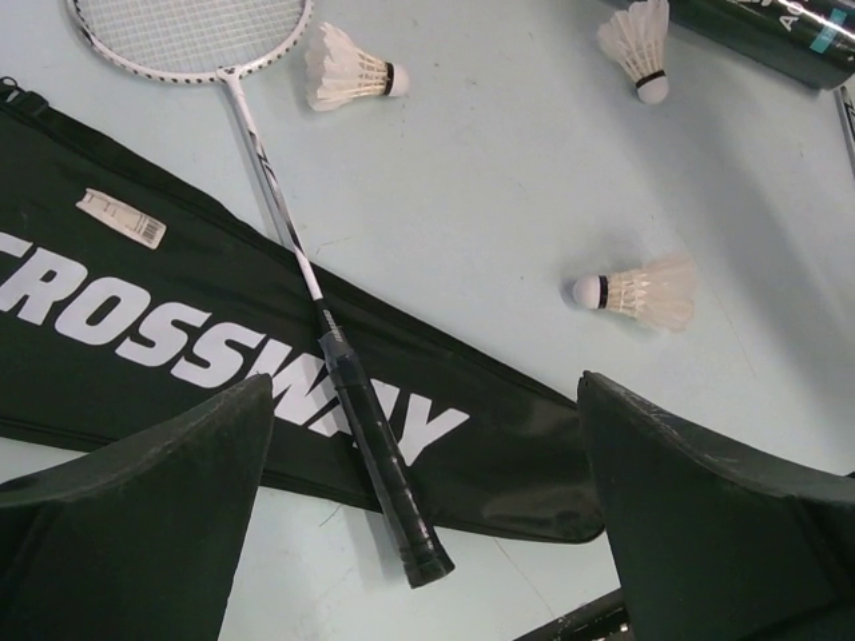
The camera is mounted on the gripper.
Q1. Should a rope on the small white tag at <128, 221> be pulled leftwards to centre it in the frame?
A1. no

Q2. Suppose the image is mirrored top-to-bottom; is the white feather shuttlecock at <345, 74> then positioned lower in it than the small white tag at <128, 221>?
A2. yes

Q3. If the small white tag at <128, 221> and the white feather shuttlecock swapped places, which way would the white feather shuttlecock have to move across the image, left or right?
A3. left

